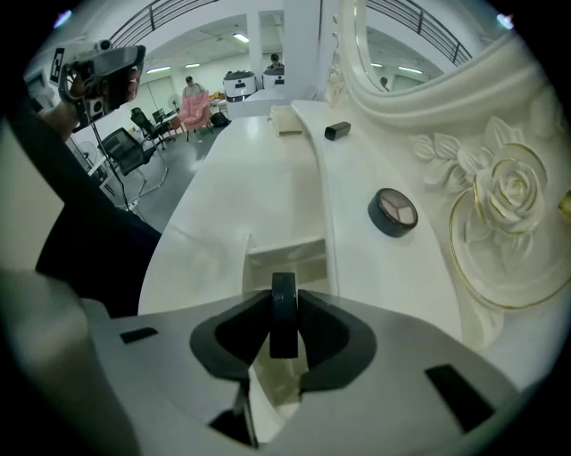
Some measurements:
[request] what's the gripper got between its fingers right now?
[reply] a small black stick-like object
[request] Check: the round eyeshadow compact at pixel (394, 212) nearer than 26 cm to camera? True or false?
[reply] True
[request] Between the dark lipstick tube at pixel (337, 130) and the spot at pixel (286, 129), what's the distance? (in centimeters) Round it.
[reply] Approximately 27 cm.
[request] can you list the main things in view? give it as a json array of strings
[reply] ["white dressing table", "mirror", "round makeup compact", "small black objects", "open drawer", "office chairs", "people", "gripper"]
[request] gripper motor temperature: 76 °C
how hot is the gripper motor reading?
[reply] 76 °C
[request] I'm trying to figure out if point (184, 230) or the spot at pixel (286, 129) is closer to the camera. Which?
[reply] I'd say point (184, 230).
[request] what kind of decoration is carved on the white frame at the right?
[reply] a rose with leaves and gold trim
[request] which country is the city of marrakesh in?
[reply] morocco
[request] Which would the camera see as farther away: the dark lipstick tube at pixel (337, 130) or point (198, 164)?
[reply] Point (198, 164), I'd say.
